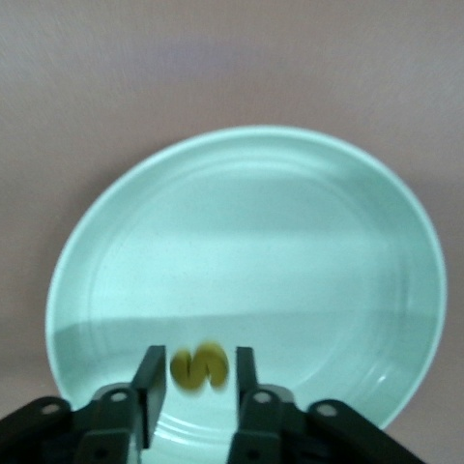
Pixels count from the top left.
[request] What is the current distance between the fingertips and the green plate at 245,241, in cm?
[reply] It's 6.6 centimeters.
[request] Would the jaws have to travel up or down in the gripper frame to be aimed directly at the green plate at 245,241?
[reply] Shift up.
